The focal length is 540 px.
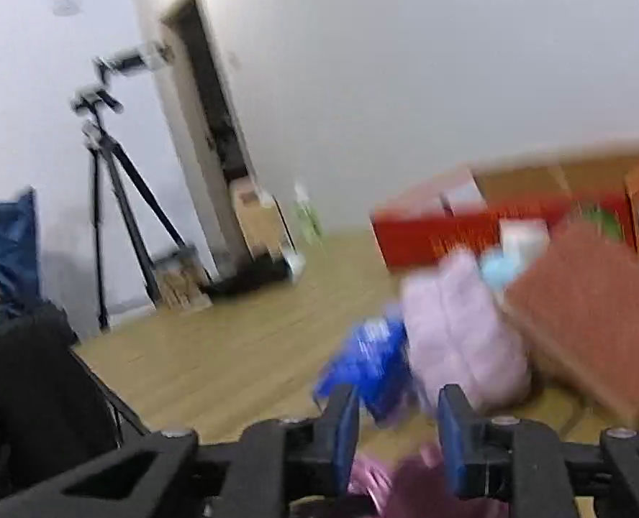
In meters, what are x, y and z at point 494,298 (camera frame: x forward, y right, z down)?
(0.308, 0.104, 0.024)

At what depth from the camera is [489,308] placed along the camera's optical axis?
0.301 m

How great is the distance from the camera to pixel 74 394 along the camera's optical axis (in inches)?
44.44

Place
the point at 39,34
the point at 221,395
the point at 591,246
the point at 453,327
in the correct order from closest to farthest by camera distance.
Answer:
1. the point at 591,246
2. the point at 453,327
3. the point at 221,395
4. the point at 39,34

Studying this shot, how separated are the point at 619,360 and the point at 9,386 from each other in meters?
1.196

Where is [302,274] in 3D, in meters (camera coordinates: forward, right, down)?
(0.814, -0.026, 0.023)

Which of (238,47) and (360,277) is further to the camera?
(238,47)

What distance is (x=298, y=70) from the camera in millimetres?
2722

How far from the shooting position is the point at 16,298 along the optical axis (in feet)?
3.949

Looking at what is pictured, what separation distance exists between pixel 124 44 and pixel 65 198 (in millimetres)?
525

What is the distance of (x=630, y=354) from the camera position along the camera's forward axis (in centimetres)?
22.7

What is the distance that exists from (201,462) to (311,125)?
281.0 cm

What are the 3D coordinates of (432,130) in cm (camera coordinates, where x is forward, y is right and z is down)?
(214.4, 46.2, -53.8)

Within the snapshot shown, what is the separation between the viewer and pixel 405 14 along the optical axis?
2.029 metres

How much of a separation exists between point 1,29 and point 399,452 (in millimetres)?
1686

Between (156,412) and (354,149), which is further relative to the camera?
(354,149)

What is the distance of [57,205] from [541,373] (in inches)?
59.14

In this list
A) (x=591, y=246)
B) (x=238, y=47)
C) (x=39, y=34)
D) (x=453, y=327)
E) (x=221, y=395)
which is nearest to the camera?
(x=591, y=246)

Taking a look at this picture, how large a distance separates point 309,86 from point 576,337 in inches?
103.49

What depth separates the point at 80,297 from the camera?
1.510m

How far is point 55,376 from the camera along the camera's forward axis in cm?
110.5

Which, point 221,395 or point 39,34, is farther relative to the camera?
point 39,34

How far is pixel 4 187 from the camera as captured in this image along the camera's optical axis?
1.372 m
